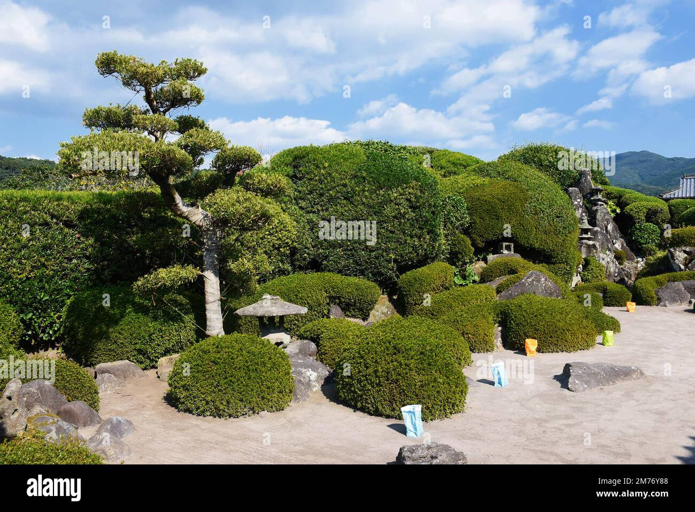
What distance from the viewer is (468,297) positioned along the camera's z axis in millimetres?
12352

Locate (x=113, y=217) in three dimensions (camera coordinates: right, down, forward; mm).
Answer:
(-5162, -855, 10711)

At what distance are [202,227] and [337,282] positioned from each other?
13.4ft

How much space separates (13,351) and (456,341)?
317 inches

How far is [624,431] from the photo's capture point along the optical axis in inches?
253

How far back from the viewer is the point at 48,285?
9812 mm

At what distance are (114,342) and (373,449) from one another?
19.9 feet

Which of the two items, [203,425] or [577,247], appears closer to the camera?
[203,425]

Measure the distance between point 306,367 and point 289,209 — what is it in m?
5.95

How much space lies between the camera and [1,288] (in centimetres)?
941

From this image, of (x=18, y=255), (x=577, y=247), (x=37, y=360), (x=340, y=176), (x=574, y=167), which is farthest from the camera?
(x=574, y=167)

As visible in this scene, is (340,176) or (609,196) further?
(609,196)

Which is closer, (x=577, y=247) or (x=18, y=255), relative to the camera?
(x=18, y=255)

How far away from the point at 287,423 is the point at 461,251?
35.0ft

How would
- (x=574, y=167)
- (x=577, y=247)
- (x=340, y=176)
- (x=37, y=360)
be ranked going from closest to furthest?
(x=37, y=360), (x=340, y=176), (x=577, y=247), (x=574, y=167)

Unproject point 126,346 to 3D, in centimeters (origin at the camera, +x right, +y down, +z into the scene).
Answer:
(-437, 180, 962)

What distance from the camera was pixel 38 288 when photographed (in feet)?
31.9

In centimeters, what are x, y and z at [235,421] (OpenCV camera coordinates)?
(-165, 243, 714)

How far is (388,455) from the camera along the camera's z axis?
587 centimetres

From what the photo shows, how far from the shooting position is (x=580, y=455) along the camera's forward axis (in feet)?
18.8

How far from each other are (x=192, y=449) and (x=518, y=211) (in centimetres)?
1405

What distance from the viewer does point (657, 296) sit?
56.7 ft

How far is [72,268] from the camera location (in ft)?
33.4
